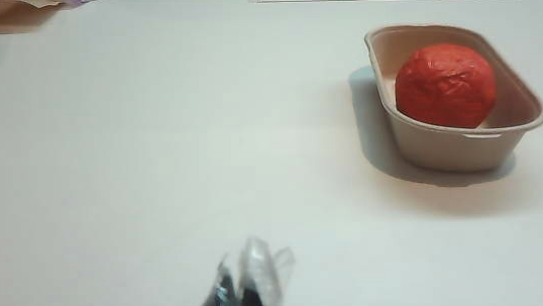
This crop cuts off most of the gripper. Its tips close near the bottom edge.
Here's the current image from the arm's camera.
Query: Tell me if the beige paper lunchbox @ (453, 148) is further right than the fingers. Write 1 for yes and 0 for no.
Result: 1
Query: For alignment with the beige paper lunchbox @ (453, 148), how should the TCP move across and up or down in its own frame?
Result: right by 128 millimeters, down by 99 millimeters
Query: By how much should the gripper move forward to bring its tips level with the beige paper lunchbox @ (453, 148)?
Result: 203 millimeters
